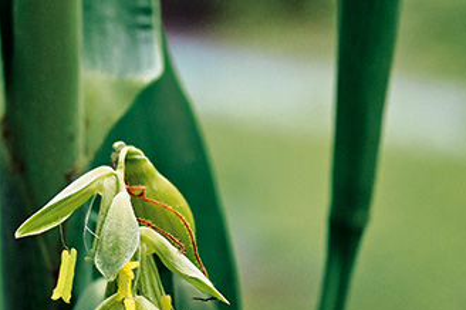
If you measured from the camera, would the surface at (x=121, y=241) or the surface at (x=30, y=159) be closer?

the surface at (x=121, y=241)

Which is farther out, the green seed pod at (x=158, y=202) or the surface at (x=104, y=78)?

the surface at (x=104, y=78)

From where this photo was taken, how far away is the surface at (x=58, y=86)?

roughly 11.8 cm

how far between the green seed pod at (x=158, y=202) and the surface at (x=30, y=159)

roughly 1.6 cm

